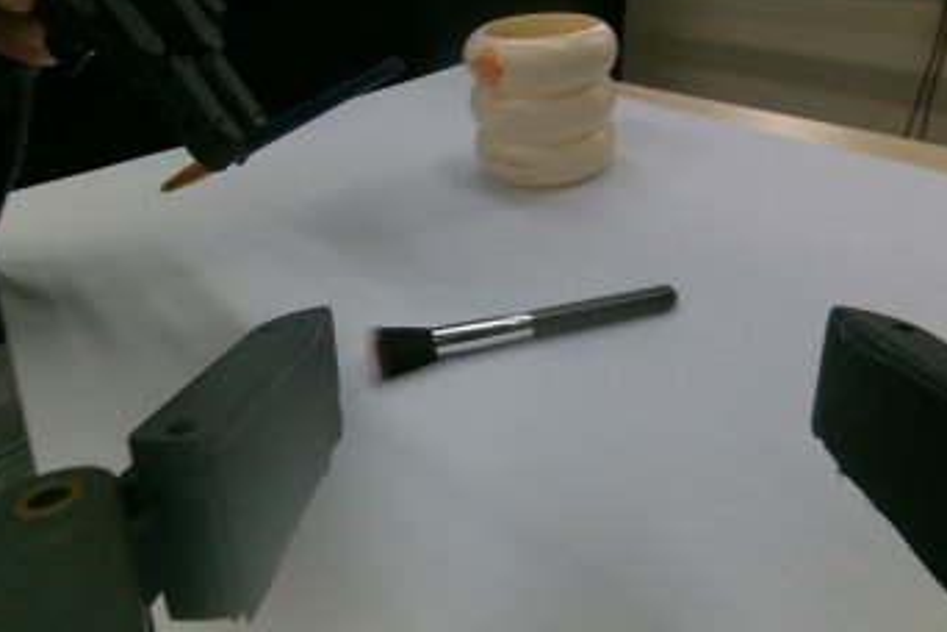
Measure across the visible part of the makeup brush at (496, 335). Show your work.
Physical size: about 13.9 cm
Edge pixels: (373, 354), (664, 311)
Size in pixels = sqrt((664 - 373)^2 + (354 - 311)^2) = 294 px
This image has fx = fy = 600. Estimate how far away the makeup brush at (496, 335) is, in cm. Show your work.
Distance = focal length * physical size / size in pixels = 600 * 13.9 / 294 = 28.4 cm
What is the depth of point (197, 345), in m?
0.30
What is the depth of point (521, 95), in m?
0.38
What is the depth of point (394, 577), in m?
0.19
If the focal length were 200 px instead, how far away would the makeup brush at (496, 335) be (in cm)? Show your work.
Distance = focal length * physical size / size in pixels = 200 * 13.9 / 294 = 9.5 cm
